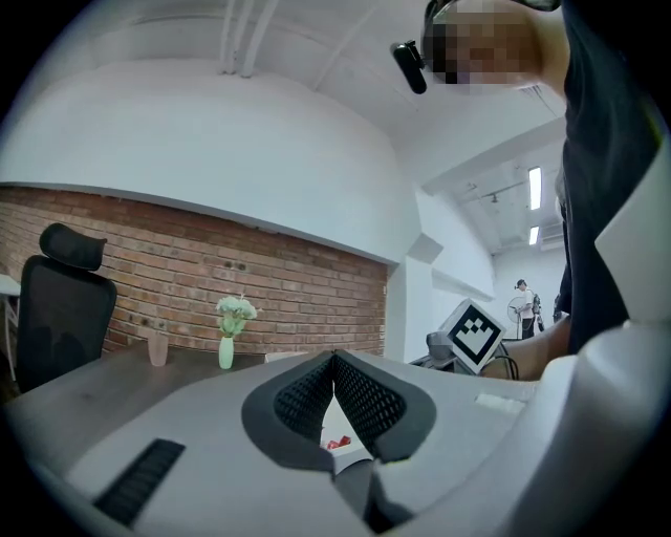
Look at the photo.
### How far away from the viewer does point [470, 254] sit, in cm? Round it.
Depth: 228 cm.

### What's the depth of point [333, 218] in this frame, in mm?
Its depth is about 961 mm.

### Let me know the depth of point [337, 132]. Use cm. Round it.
It's roughly 114 cm from the lens.

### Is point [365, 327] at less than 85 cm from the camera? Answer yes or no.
No.

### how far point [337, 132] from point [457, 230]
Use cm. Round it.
approx 225 cm

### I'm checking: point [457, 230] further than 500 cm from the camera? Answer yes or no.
No.

